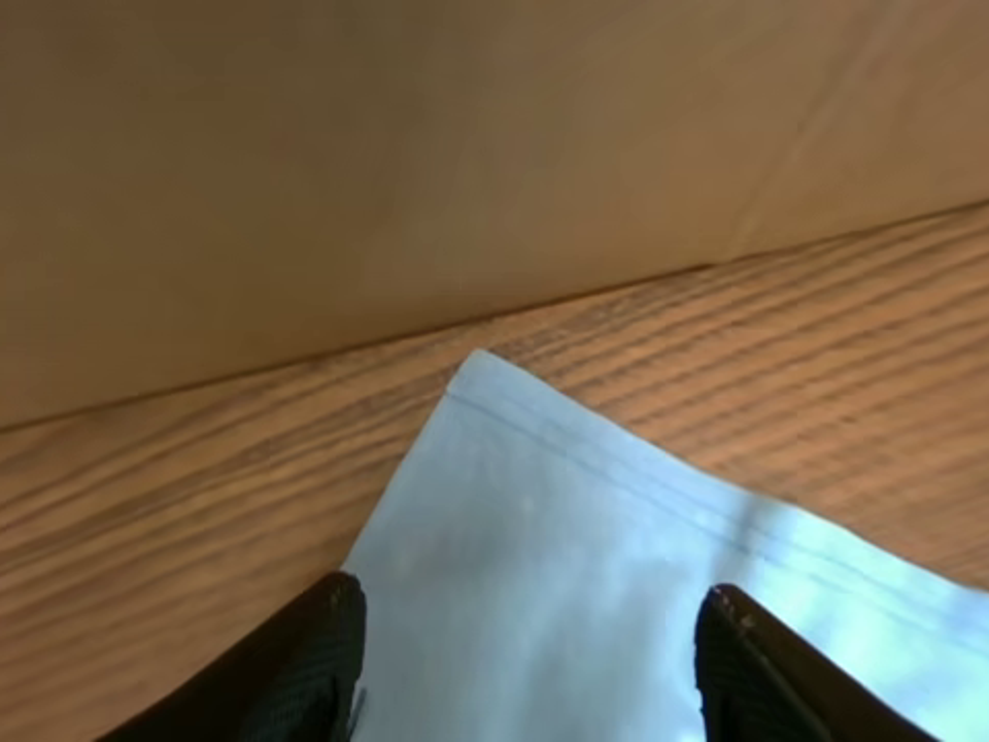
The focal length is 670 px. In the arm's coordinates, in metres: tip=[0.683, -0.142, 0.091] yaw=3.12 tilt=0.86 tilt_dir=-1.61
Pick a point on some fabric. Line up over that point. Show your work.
Fabric: pixel (549, 543)
Where the gripper would land: (522, 630)
Error right in the picture ~ 0.007 m
Error up in the picture ~ 0.022 m
Picture right, in the arm's axes = (cos(yaw), sin(yaw)) = (cos(3.12), sin(3.12)) = (-1.000, 0.022)
Picture up, in the arm's axes = (-sin(yaw), cos(yaw)) = (-0.022, -1.000)
Move = error right * picture right + error up * picture up = 0.007 * (-1.000, 0.022) + 0.022 * (-0.022, -1.000) = (-0.007, -0.022) m
Goal = tip + move = (0.683, -0.142) + (-0.007, -0.022) = (0.676, -0.164) m
Distance to move = sqrt((-0.007)**2 + (-0.022)**2) = 0.023 m
Lined up already (within 0.02 m)? 0.023 >= 0.02, so no
